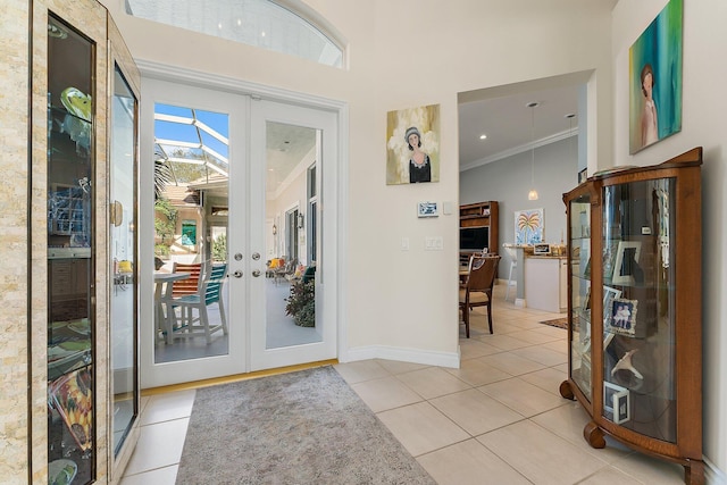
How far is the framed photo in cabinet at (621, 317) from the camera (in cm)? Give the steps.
Opposite edges: (623, 298), (623, 334)
Physical span ≈ 20.4 cm
Apparent span = 334 − 298 = 36 px
Focal length ≈ 310 px
Distance from the camera = focal length × physical span / apparent span = 310 × 20.4 / 36 = 175.7 cm
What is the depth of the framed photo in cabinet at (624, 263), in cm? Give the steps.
Opposite edges: (630, 241), (621, 285)
Physical span ≈ 25.7 cm
Apparent span = √((630 − 621)² + (285 − 241)²) = 45 px
Distance from the camera = focal length × physical span / apparent span = 310 × 25.7 / 45 = 177.0 cm
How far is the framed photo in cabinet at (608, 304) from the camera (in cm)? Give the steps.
Opposite edges: (607, 285), (607, 327)
Physical span ≈ 23.5 cm
Apparent span = 327 − 285 = 42 px
Distance from the camera = focal length × physical span / apparent span = 310 × 23.5 / 42 = 173.5 cm
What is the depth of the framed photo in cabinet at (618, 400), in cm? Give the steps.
Opposite edges: (617, 384), (616, 424)
Physical span ≈ 21.4 cm
Apparent span = √((617 − 616)² + (424 − 384)²) = 40 px
Distance from the camera = focal length × physical span / apparent span = 310 × 21.4 / 40 = 165.8 cm
